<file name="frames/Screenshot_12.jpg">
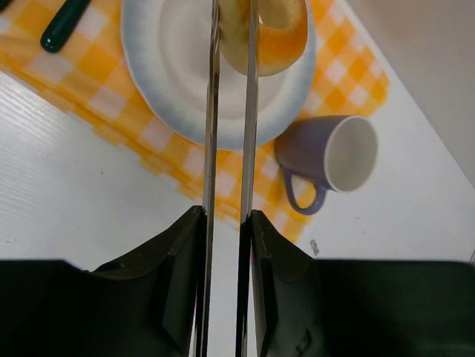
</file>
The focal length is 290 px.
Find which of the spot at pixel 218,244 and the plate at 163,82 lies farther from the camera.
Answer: The spot at pixel 218,244 is farther.
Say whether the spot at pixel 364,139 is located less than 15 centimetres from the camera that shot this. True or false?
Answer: False
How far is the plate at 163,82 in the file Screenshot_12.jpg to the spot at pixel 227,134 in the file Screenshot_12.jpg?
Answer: I'd say 7.8 centimetres.
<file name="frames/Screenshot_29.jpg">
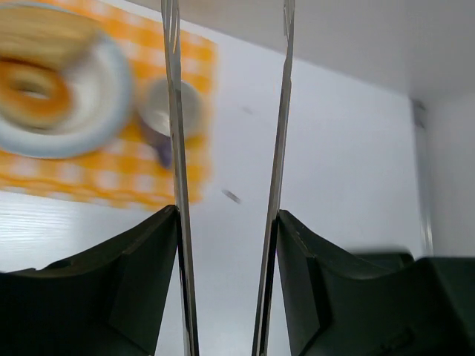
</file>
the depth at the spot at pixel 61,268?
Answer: Roughly 7.1 centimetres from the viewpoint.
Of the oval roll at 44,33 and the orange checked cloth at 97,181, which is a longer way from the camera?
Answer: That would be the orange checked cloth.
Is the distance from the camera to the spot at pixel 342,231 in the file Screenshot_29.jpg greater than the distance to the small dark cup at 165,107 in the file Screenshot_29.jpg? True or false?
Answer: True
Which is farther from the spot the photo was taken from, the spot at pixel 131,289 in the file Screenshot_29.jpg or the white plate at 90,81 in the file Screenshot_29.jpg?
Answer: The white plate at 90,81 in the file Screenshot_29.jpg is the farther one.
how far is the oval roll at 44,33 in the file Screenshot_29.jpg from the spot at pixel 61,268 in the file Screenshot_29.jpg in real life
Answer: Estimated: 37.7 centimetres.
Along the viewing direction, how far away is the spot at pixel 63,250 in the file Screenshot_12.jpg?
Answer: It's 27.9 centimetres away.
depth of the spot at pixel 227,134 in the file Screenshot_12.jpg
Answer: About 29.4 centimetres.
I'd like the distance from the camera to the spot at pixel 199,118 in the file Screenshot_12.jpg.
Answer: Depth: 28.0 centimetres.
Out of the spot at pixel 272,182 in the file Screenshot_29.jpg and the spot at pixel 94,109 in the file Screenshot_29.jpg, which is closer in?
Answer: That's the spot at pixel 94,109 in the file Screenshot_29.jpg.
